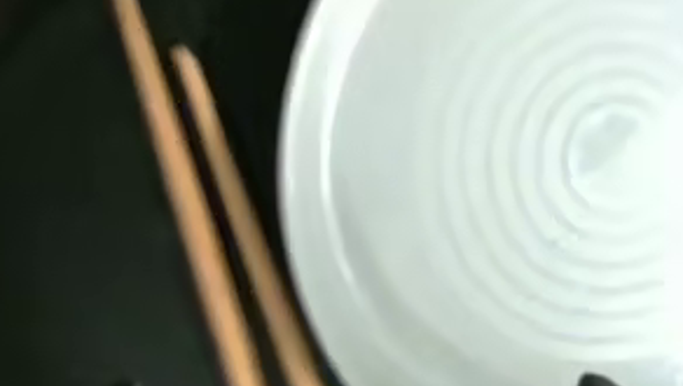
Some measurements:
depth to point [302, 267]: 18.4 centimeters.
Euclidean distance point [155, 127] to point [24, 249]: 4.4 centimeters.
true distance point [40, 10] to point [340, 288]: 9.8 centimeters.
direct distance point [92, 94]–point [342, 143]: 6.3 centimeters.
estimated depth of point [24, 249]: 18.9 centimeters.
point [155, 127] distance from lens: 18.5 centimeters.
